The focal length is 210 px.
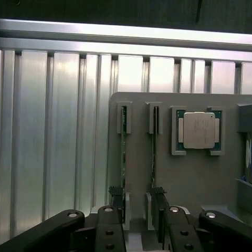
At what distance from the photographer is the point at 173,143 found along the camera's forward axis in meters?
0.244

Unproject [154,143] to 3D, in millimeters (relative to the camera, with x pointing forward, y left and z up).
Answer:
(232, -32, -20)

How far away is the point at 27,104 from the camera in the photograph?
256mm

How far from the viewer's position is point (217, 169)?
0.257 m

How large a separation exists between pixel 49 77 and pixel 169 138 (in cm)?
16.8

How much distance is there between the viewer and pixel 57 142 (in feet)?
0.845

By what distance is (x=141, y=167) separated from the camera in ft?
0.831

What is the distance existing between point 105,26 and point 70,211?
0.750 ft

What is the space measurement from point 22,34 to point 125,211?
0.810 ft

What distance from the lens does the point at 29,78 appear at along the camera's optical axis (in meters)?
0.256

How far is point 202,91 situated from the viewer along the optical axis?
263 mm

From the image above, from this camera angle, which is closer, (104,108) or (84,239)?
(84,239)

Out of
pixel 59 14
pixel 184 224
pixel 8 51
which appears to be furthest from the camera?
pixel 59 14

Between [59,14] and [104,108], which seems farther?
[59,14]

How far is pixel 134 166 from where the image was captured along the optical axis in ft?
0.831

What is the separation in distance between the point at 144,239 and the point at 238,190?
133 millimetres

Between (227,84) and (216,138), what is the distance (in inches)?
2.96

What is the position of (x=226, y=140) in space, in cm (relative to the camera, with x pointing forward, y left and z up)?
(25.7, -12.7, -1.8)

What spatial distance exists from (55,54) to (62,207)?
0.191 metres

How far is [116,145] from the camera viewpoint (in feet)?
0.840

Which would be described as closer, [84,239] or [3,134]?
[84,239]

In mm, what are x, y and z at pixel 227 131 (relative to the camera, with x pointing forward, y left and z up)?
(257, -128, -7)

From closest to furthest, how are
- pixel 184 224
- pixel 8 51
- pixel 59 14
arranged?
pixel 184 224, pixel 8 51, pixel 59 14
